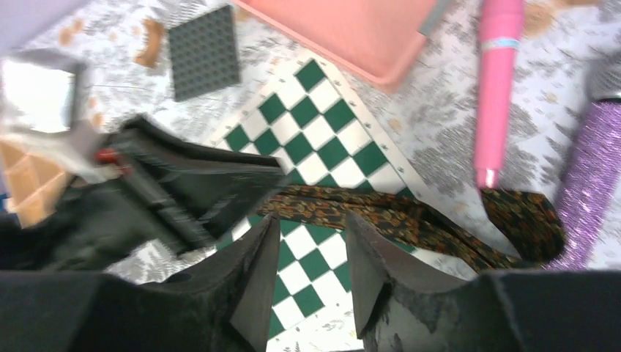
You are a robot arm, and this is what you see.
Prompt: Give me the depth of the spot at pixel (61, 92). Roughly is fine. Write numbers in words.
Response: Seventeen centimetres

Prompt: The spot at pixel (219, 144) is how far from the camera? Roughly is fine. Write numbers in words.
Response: Fifty centimetres

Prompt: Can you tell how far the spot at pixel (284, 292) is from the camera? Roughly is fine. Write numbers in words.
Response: Forty-six centimetres

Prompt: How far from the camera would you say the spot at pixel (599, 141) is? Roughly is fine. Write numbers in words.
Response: Thirty-two centimetres

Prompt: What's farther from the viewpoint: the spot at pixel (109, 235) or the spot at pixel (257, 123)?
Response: The spot at pixel (257, 123)

